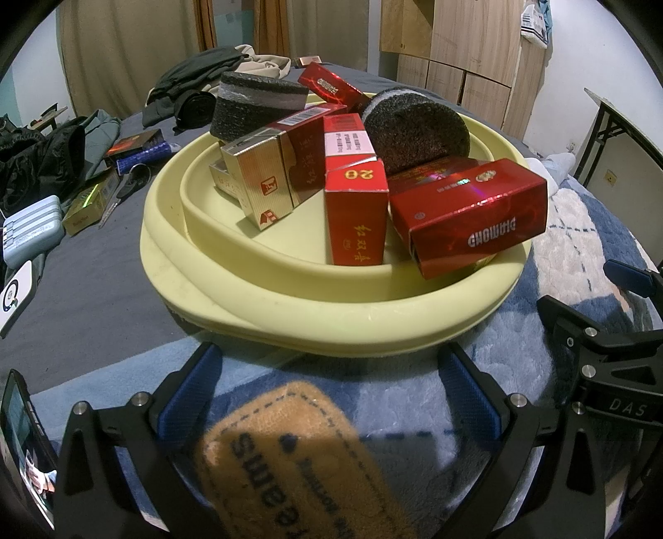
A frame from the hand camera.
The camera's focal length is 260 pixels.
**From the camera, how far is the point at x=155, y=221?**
101 millimeters

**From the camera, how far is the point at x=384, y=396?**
99 millimeters

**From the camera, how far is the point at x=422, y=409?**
95 millimeters

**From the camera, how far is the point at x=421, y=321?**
73 millimeters

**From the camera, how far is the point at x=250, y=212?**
137 millimeters

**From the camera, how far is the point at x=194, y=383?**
81 millimeters

